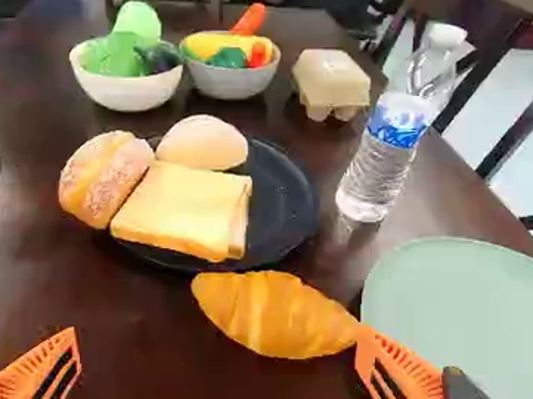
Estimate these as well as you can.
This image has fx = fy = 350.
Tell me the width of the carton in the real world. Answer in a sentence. Edge to edge, the carton spans 4.2 in.
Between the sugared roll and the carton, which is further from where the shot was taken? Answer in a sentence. Of the carton and the sugared roll, the more distant from the viewpoint is the carton.
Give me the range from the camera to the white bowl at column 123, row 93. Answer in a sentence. The depth of the white bowl at column 123, row 93 is 19.1 in.
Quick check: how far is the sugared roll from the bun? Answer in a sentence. The distance of the sugared roll from the bun is about 5.1 in.
